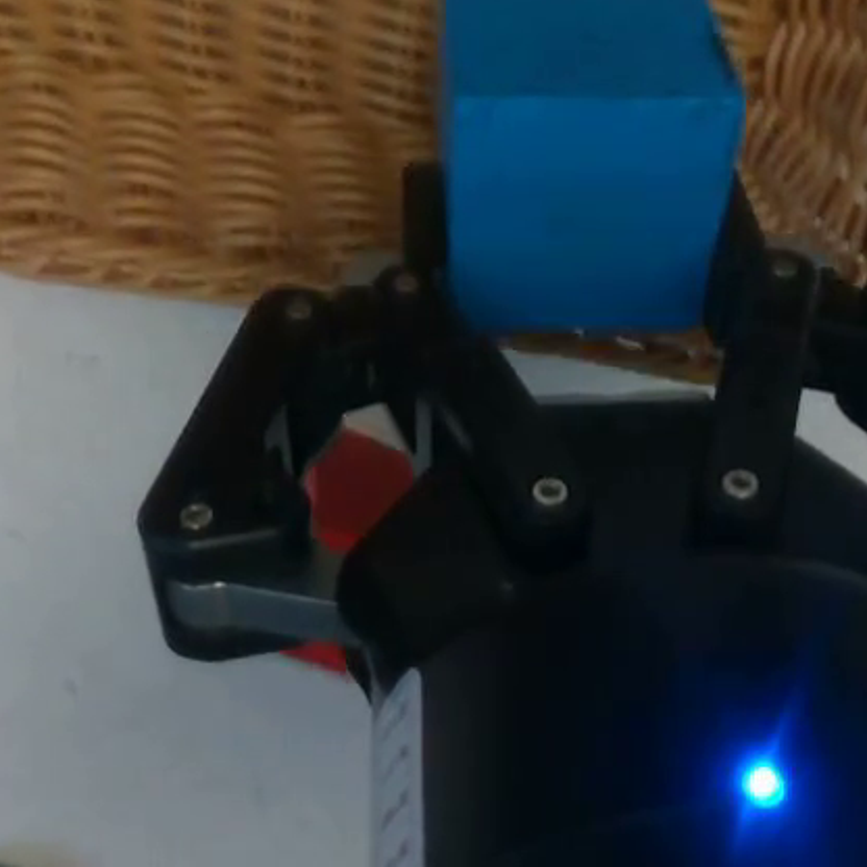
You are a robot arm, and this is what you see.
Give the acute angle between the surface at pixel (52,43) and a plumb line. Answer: 87 degrees
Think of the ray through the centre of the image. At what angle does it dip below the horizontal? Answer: 53 degrees
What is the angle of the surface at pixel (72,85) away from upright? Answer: 20 degrees
